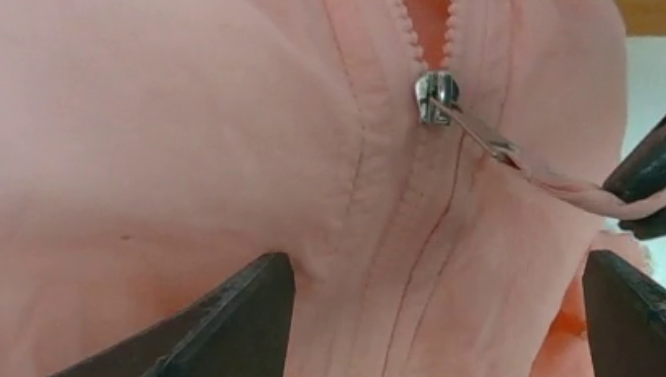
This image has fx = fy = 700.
Operator: Determine the distance from the point at column 387, row 237 to the point at column 167, row 154. (in cm) Roughly is fine.
Robot: 5
Operator: Tell me the distance between the camera and the point at column 442, row 364. (in cm) Roughly is fine.
Robot: 18
Operator: distance from the point at column 411, row 44 to the point at column 113, row 287 (cm)? Roughly is fine.
Robot: 8
Operator: Kindly provide the distance between the point at column 54, row 62 and the point at column 408, row 271. (in cm) Roughly is fine.
Robot: 9
Operator: How far does the camera sit from the point at column 411, row 44 (cm)? Roughly is fine.
Robot: 15
Operator: How far off is the point at column 54, row 62 from whoever took this picture (cm)? Roughly is fine.
Robot: 14
Operator: Checking: how far is the point at column 113, row 287 from my camera right now (cm)? Roughly is fine.
Robot: 16
Operator: Guess how far the point at column 408, row 271 is from the lens. (in cm) Roughly is fine.
Robot: 17
